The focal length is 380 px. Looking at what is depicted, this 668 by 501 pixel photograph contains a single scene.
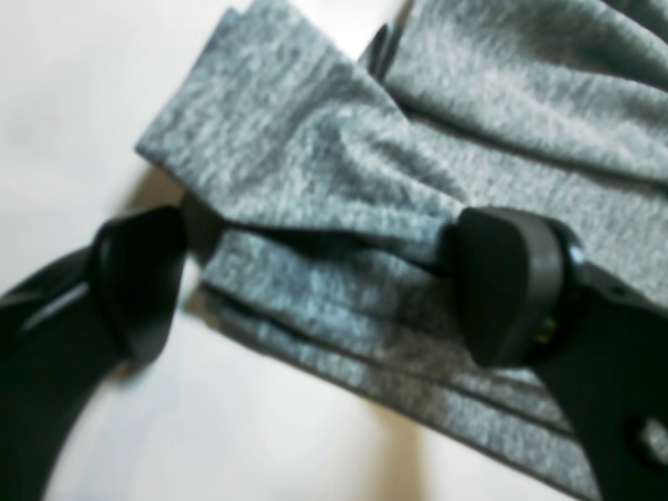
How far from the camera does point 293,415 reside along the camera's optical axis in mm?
119

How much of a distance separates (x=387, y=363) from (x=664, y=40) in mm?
189

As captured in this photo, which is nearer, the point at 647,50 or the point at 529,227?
the point at 529,227

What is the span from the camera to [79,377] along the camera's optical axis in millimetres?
67

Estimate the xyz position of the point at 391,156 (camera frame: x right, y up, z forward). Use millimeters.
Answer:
(15, 26, 103)

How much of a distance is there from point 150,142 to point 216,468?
0.310ft

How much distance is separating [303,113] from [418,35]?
0.08m

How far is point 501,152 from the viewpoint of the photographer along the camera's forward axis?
15.0 cm

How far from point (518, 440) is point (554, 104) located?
13.4 centimetres

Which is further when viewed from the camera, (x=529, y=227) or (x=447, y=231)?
(x=447, y=231)

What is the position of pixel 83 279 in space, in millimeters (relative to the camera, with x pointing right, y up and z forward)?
(-44, -5, 65)

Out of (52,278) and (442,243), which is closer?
(52,278)

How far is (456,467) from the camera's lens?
0.423 ft

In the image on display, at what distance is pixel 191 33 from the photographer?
0.13m

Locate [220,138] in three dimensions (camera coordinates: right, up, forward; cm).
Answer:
(-2.7, 2.6, 8.8)

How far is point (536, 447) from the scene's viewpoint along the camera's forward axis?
0.14m

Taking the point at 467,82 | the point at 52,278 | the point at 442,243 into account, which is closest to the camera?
the point at 52,278

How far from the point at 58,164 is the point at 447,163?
0.13 meters

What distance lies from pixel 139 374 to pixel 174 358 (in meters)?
0.01

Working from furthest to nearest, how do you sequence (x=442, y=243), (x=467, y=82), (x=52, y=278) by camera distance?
(x=467, y=82) → (x=442, y=243) → (x=52, y=278)

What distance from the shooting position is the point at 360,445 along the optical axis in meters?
0.12

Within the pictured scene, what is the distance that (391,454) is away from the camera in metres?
0.12

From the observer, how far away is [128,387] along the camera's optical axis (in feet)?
0.36
